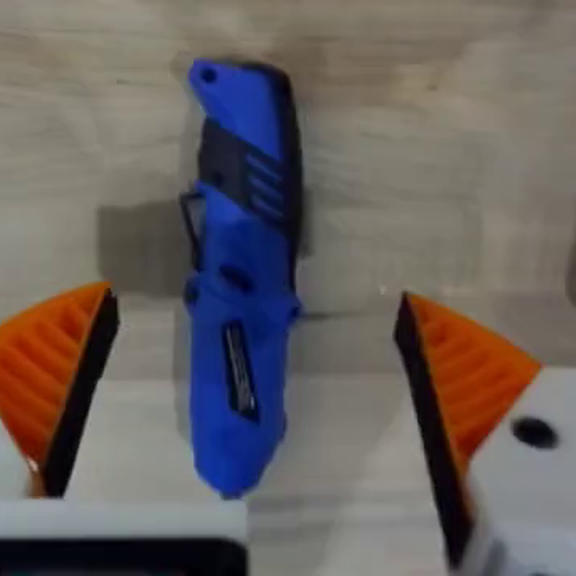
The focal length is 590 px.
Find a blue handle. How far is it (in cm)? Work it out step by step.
Position in the image: (248, 189)
Edge pixels: (189, 279), (293, 279)
Size in the image = 293 − 189 = 104 px
True size ≈ 4.8 cm
Depth = focal length × true size ÷ size in the image = 590 × 4.8 ÷ 104 = 27.2 cm
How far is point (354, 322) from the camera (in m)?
0.314
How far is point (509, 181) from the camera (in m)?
0.303
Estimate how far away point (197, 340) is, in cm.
27.4
